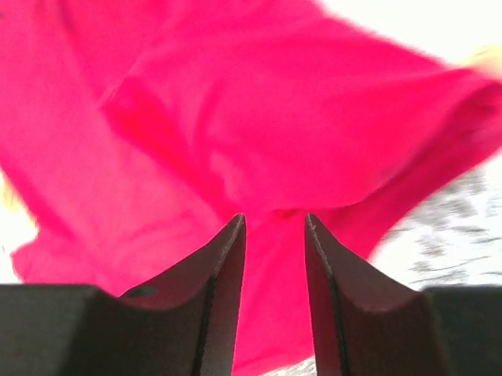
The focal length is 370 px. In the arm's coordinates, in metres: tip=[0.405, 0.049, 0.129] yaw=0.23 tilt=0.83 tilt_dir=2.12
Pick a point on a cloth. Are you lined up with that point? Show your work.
Cloth: pixel (165, 80)
Where the gripper would land if lowered straight down: (325, 191)
Gap right in the image ≈ -0.131 m
Gap up in the image ≈ 0.079 m
Image right, in the arm's axes = (cos(yaw), sin(yaw)) = (cos(0.23), sin(0.23)) = (0.974, 0.228)
Image up, in the arm's axes = (-sin(yaw), cos(yaw)) = (-0.228, 0.974)
Move = gap right * image right + gap up * image up = -0.131 * (0.974, 0.228) + 0.079 * (-0.228, 0.974) = (-0.146, 0.047) m
Goal = tip + move = (0.405, 0.049) + (-0.146, 0.047) = (0.259, 0.096) m
Distance to move = sqrt((-0.146)^2 + 0.047^2) = 0.153 m
Lined up (within 0.02 m)? 0.153 >= 0.02, so no
